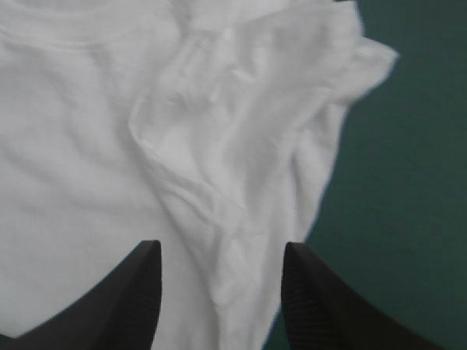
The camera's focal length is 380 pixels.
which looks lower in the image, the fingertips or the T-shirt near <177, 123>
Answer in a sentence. The fingertips are lower in the image.
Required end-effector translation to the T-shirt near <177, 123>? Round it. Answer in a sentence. For the tool tip to get to the T-shirt near <177, 123>, move it 3cm left, 1cm up and 14cm forward.
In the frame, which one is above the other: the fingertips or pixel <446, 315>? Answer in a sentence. In the frame, the fingertips are above pixel <446, 315>.
